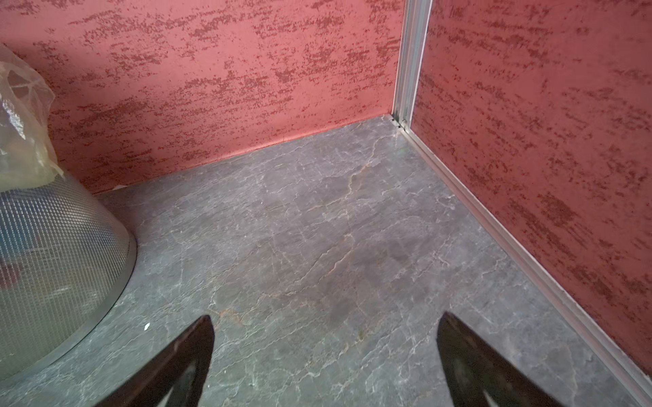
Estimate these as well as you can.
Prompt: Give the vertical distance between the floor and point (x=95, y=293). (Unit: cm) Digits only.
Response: 3.2

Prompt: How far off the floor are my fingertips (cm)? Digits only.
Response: 17.7

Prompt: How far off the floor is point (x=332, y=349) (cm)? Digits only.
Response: 0.0

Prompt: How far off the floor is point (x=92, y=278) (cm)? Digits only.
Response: 4.7

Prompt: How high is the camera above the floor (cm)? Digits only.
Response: 28.1

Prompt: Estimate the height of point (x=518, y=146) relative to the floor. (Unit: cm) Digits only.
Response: 6.6

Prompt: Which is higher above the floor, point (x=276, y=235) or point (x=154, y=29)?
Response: point (x=154, y=29)

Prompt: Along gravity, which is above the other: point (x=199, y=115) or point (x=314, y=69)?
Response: point (x=314, y=69)

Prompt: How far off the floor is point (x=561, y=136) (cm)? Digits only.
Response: 10.4

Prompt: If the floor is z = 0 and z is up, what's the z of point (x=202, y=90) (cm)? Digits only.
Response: 12.1

